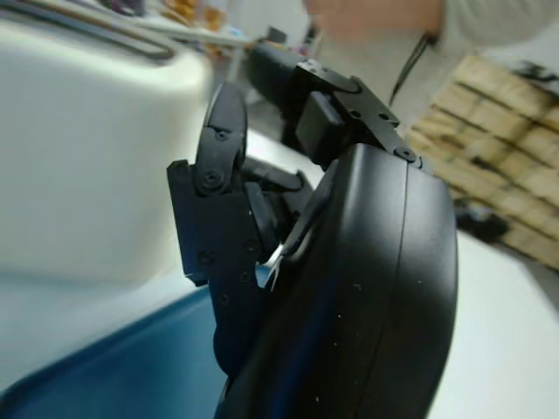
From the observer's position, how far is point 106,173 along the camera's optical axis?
0.136m

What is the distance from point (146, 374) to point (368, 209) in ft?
0.592

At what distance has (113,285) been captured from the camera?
201mm

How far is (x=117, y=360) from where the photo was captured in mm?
166

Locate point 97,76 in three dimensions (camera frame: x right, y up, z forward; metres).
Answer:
(-0.074, 0.055, 0.111)

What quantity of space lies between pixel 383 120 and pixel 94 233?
174 mm

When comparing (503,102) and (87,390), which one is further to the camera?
(503,102)

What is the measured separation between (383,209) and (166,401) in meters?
0.178

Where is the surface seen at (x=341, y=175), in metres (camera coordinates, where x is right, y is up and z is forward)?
(0.019, 0.008, 0.070)

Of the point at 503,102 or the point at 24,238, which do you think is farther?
the point at 503,102

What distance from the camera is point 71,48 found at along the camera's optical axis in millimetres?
107

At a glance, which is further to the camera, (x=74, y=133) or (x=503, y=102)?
(x=503, y=102)

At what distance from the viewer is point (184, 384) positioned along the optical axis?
0.563ft

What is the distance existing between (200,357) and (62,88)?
0.180 meters

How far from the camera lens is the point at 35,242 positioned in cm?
16.3

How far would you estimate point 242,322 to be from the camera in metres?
0.067

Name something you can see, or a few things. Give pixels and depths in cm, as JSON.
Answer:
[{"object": "blue tray", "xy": [123, 367], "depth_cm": 16.4}]

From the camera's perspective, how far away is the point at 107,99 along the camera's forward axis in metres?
0.115
